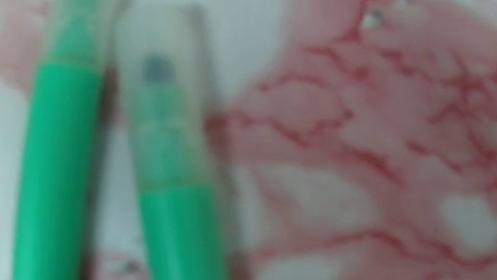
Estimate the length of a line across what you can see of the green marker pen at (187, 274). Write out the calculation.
True size ≈ 1.4 cm
Endpoints: (152, 279), (225, 269)
Size in pixels = √((225 − 152)² + (279 − 269)²) = 74 px
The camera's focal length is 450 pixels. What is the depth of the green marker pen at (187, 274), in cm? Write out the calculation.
Distance from the camera = focal length × true size / size in pixels = 450 × 1.4 / 74 = 8.5 cm
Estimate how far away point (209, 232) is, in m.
0.083
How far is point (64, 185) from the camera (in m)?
0.082
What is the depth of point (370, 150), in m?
0.091
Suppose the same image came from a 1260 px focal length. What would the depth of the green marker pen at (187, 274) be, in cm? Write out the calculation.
Distance from the camera = focal length × true size / size in pixels = 1260 × 1.4 / 74 = 23.8 cm
